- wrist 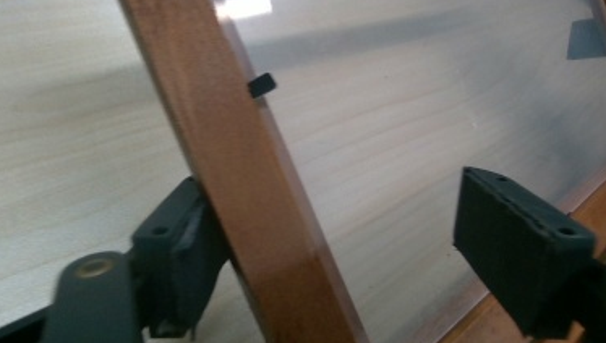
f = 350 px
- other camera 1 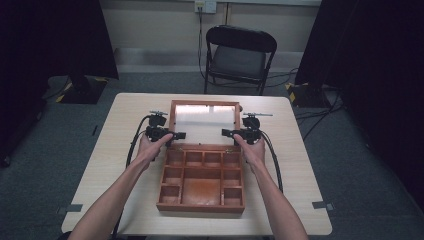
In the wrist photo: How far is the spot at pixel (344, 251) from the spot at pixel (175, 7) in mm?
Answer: about 117 millimetres
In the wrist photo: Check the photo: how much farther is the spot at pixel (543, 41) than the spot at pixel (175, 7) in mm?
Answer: about 247 millimetres
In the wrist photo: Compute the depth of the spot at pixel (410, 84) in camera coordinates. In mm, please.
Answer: about 224 millimetres
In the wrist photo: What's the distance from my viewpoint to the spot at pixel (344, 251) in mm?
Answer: about 155 millimetres
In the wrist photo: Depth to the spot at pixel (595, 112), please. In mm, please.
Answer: about 294 millimetres
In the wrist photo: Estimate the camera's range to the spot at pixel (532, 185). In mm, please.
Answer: about 220 millimetres
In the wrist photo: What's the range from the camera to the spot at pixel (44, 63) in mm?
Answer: about 148 millimetres
